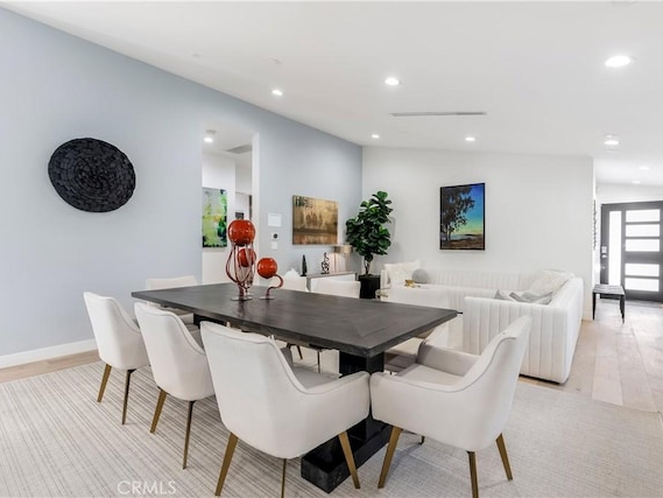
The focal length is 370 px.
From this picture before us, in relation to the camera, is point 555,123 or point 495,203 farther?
point 495,203

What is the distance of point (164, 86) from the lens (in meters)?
4.48

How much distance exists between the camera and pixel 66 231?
376 centimetres

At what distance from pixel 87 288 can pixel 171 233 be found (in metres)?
1.08

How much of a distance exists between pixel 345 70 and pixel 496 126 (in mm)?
2207

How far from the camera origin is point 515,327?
1.66 m

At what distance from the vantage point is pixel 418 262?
22.4ft

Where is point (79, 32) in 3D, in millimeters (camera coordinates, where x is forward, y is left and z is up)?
(3672, 2466, 2124)

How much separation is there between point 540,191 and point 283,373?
19.5 ft

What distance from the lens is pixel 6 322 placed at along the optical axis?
11.3 ft

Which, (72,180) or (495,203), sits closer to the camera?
(72,180)

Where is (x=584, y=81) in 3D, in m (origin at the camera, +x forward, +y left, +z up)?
(2.99, -2.03, 1.35)

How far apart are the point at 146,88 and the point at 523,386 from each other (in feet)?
16.2

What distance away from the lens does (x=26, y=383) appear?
3.07 meters

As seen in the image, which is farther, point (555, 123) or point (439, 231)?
point (439, 231)

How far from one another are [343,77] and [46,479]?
387cm

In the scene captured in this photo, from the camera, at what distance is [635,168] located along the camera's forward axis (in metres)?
5.81

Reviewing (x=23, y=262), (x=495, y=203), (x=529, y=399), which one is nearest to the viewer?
(x=529, y=399)

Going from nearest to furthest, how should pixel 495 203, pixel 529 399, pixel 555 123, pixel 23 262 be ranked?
pixel 529 399, pixel 23 262, pixel 555 123, pixel 495 203

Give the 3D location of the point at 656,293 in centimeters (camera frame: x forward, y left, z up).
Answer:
(725, -634, -86)

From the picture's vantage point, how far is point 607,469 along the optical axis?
76.6 inches

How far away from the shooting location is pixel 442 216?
6.87 metres

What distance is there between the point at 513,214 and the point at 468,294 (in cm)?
203
